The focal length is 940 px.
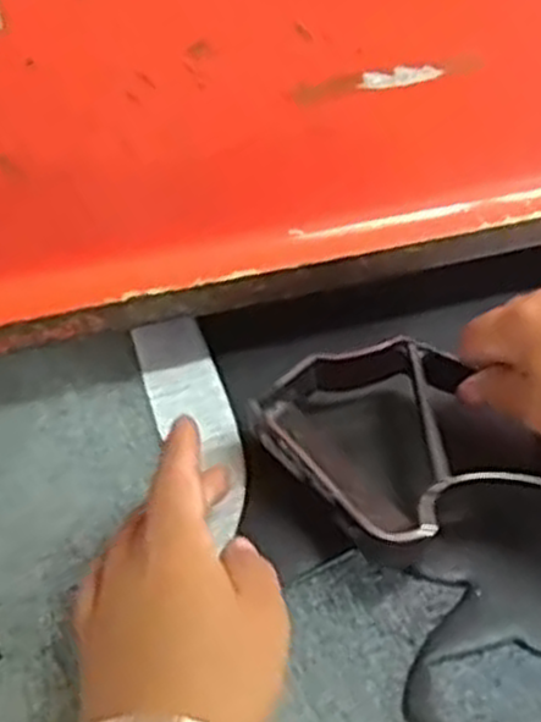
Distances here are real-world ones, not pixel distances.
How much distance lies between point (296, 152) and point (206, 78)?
62 millimetres

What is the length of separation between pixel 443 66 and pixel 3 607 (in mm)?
323

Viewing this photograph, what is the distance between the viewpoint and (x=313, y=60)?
1.385ft

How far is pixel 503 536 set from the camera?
45.9cm

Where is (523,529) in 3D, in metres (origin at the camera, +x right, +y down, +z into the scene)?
(0.124, 0.082, 0.460)

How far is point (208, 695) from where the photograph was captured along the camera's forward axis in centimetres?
34.8

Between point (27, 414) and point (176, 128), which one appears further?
point (27, 414)

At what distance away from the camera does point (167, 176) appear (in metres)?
0.444

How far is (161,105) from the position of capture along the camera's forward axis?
418 mm

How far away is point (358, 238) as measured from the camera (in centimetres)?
49.2

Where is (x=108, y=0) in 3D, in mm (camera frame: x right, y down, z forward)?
(-65, -144, 375)

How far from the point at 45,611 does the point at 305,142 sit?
0.810 feet

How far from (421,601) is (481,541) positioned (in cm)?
4.4

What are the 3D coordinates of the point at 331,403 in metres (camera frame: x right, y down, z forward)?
(0.033, 0.023, 0.510)

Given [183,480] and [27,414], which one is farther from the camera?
[27,414]

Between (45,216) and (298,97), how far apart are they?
0.129m

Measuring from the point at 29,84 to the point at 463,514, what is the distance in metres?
0.281

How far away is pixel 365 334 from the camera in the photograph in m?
0.565

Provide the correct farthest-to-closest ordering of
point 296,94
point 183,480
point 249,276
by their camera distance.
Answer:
point 249,276
point 296,94
point 183,480

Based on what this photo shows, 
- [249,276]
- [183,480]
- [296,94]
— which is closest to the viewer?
[183,480]

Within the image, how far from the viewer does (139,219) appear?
0.453 meters

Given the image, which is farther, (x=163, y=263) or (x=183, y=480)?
(x=163, y=263)

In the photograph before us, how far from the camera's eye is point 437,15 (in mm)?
422
